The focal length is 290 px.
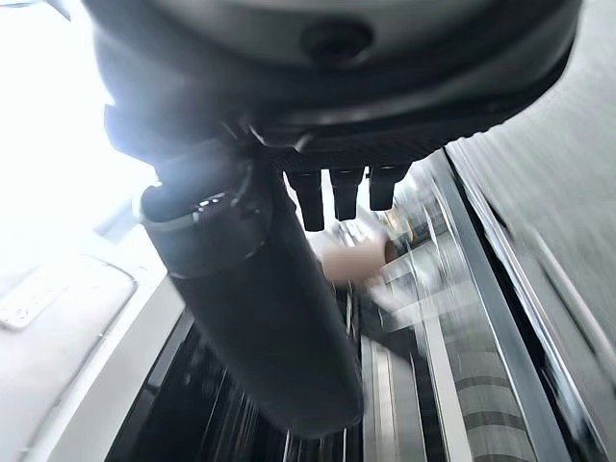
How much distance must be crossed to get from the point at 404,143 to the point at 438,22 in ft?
0.08

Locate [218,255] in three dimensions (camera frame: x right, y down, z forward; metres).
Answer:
(-0.018, 0.003, 0.061)

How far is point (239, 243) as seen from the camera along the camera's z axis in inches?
2.42

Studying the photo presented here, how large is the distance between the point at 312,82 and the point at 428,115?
2.1 centimetres

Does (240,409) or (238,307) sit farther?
(240,409)

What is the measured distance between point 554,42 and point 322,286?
6.2 cm

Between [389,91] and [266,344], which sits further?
[266,344]

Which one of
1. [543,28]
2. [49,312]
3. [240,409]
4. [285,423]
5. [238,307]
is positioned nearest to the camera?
[543,28]

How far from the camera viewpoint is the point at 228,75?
0.149 feet

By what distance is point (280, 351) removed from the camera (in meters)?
0.07

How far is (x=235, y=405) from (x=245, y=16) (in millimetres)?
412

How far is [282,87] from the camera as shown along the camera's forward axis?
0.154ft

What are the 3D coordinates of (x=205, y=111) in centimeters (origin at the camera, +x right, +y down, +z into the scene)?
(-1.8, -2.3, 5.1)

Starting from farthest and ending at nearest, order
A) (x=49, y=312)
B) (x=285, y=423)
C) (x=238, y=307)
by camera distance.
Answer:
(x=49, y=312) > (x=285, y=423) > (x=238, y=307)

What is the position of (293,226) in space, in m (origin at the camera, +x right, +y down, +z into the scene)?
(-0.003, -0.003, 0.069)

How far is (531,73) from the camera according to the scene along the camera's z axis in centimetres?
4.5

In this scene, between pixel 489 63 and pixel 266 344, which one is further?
pixel 266 344

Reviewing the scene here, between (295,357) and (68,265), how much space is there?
945mm

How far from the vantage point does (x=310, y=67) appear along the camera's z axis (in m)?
0.04

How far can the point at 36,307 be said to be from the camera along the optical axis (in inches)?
26.60

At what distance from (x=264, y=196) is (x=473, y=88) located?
42 mm

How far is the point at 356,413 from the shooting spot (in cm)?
9.9

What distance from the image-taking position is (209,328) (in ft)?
0.23
